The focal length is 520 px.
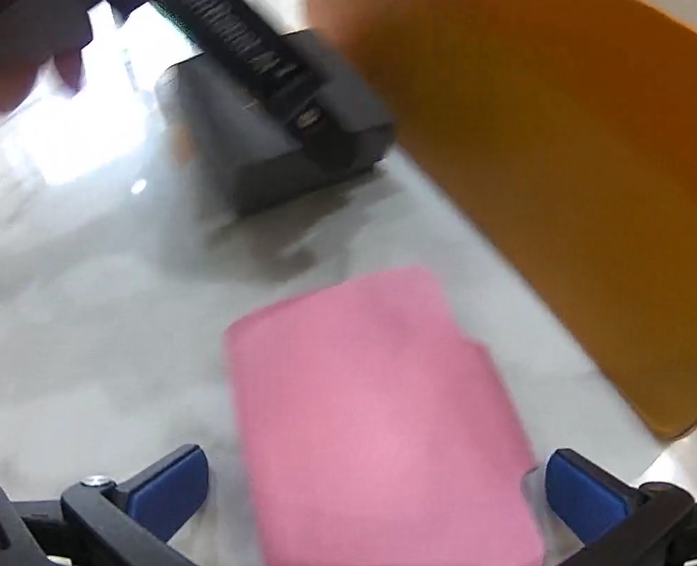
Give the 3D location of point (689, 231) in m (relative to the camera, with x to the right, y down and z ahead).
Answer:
(0.091, -0.016, 0.120)

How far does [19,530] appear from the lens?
65mm

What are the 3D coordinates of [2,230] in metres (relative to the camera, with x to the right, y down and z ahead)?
(-0.193, -0.033, 0.247)

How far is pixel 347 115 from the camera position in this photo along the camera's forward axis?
0.22 meters

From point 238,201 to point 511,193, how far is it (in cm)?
11.4

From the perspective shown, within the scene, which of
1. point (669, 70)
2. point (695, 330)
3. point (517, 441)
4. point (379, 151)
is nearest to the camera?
point (669, 70)

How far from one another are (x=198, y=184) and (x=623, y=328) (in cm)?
20.1

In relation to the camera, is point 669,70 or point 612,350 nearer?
point 669,70

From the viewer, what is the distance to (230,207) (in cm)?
23.5

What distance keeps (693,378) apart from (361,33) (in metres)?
0.22

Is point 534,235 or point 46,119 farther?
point 46,119

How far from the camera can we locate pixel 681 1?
23.3 centimetres

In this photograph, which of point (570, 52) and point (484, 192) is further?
point (484, 192)

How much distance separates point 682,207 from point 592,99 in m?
0.04

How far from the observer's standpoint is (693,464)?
0.15m

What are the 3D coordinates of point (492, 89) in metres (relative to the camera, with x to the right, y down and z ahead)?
(0.051, -0.071, 0.177)

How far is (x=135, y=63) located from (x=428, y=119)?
0.26 meters

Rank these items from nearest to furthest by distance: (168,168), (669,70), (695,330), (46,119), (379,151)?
(669,70), (695,330), (379,151), (168,168), (46,119)

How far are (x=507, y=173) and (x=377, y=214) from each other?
0.214 feet

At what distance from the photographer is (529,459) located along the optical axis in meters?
0.15

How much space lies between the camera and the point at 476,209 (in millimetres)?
220

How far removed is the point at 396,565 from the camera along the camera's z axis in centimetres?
13.2

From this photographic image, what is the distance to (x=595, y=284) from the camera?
0.542ft
